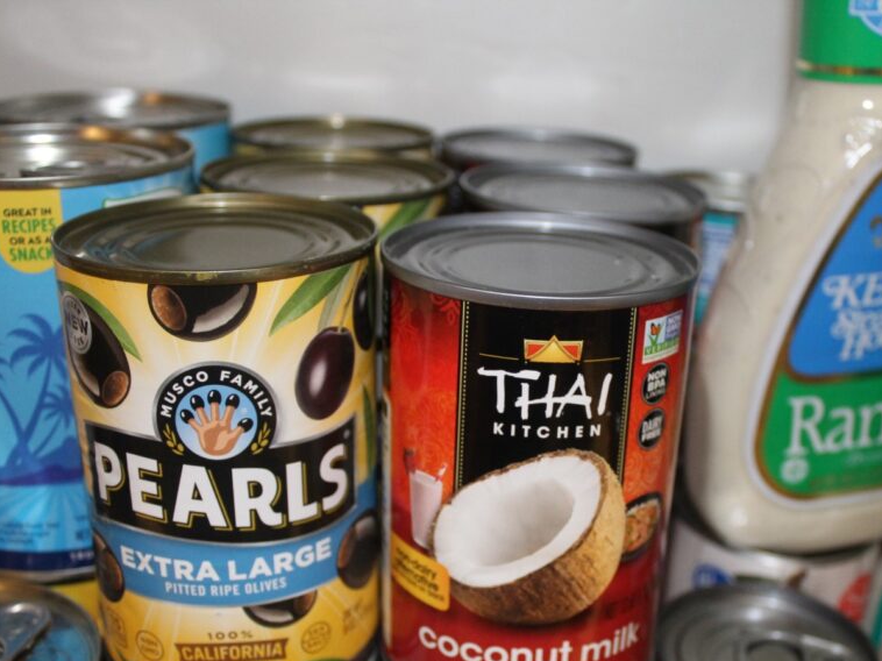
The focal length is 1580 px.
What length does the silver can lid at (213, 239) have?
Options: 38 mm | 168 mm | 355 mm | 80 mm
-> 80 mm
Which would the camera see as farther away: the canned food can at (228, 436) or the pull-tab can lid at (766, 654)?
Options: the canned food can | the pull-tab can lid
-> the pull-tab can lid
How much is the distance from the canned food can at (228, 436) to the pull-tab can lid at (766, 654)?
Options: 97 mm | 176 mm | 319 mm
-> 176 mm
